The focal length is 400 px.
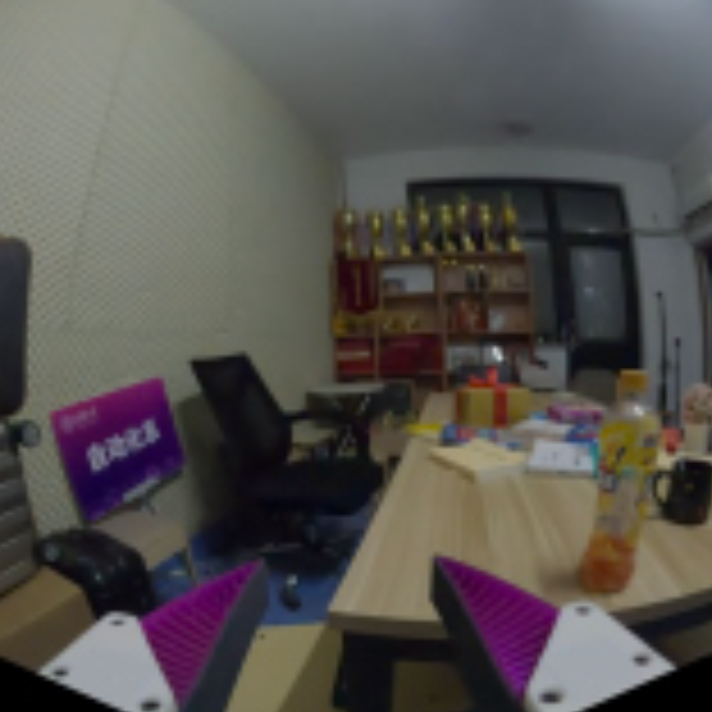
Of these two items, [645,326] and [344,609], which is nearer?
[344,609]

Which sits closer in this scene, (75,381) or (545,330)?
(75,381)

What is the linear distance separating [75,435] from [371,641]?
116.3 cm

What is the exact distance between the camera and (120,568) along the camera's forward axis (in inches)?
27.71

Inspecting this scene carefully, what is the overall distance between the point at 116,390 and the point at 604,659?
1.493 m

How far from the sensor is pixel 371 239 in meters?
3.276

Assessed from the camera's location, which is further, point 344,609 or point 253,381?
point 253,381

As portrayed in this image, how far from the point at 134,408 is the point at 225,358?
46.0 cm

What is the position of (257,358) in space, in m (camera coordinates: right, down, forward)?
(-0.544, 0.004, 2.183)

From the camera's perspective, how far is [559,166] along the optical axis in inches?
114.38

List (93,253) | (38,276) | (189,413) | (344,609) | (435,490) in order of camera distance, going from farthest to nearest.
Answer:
(189,413)
(93,253)
(38,276)
(435,490)
(344,609)

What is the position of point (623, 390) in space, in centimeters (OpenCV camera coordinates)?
(24.0, 2.2, 30.0)

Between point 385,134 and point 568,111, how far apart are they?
5.019ft

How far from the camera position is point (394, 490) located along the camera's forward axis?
25.20 inches

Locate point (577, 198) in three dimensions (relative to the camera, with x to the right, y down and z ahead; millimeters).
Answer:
(1906, -1442, 2892)

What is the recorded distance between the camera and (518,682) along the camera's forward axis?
0.208 ft

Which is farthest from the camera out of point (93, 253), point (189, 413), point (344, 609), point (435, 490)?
point (189, 413)

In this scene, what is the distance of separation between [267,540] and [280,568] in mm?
189

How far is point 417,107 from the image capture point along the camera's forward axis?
2540 mm

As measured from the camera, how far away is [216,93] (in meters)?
1.723

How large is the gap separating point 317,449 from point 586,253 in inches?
105.87

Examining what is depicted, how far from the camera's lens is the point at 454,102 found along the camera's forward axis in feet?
8.016

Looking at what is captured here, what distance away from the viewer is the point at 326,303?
3.109 metres
